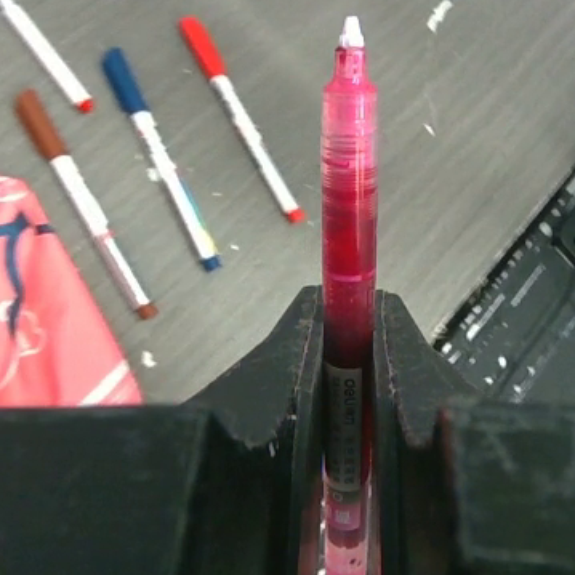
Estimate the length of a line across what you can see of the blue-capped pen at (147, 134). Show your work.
Physical size ≈ 14.0 cm
Endpoints: (108, 52), (212, 270)
Apparent size = √((212 - 108)² + (270 - 52)²) = 242 px
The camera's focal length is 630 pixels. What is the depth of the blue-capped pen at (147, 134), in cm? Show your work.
Depth = focal length × physical size / apparent size = 630 × 14.0 / 242 = 36.4 cm
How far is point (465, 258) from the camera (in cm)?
42.4
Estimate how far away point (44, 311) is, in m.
0.31
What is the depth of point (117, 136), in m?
0.36
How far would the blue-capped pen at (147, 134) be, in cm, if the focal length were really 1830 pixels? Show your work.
Depth = focal length × physical size / apparent size = 1830 × 14.0 / 242 = 105.9 cm
